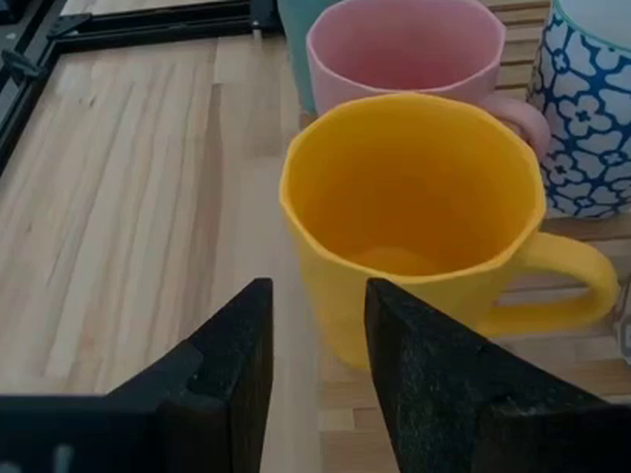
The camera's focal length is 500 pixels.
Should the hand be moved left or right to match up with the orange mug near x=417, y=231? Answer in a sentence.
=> To center on the orange mug near x=417, y=231, the arm must translate right.
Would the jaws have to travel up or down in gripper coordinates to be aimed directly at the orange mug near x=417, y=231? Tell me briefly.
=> It's down.
